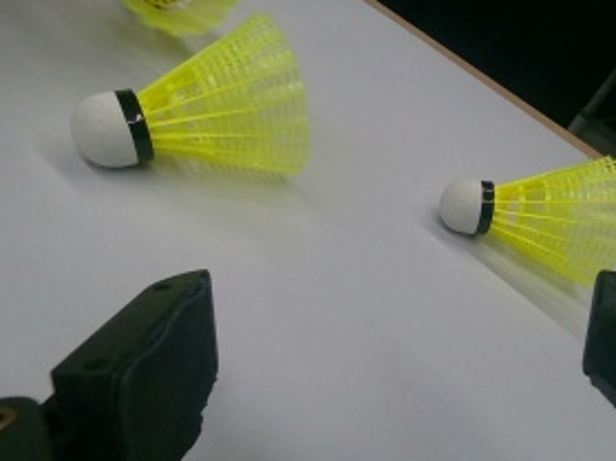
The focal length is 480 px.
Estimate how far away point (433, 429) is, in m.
0.156
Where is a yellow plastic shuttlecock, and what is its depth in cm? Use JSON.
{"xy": [219, 113], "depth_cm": 18.0}
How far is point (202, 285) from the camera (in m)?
0.090
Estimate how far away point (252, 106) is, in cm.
18.1
